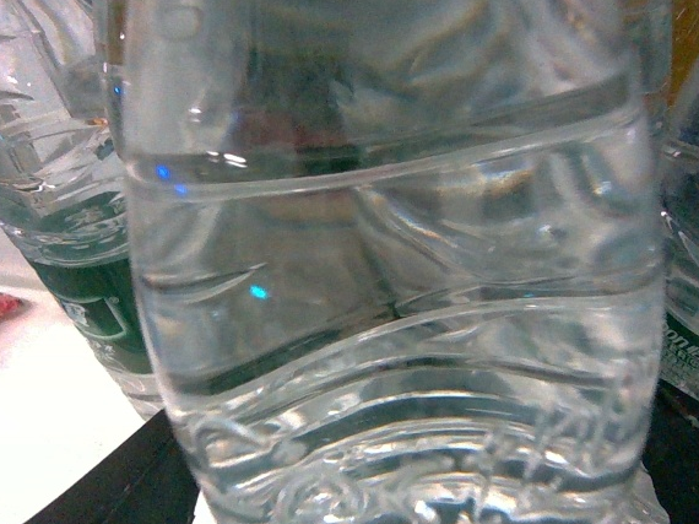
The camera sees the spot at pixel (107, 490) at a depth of 0.069 metres.
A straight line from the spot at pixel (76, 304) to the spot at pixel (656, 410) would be 0.165 metres long.
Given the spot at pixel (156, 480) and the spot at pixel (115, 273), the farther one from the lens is the spot at pixel (115, 273).
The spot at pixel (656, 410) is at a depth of 0.082 metres.
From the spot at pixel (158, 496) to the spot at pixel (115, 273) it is 0.095 metres.
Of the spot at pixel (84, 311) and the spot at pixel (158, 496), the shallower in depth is the spot at pixel (158, 496).
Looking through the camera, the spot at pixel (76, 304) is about 0.165 metres away.
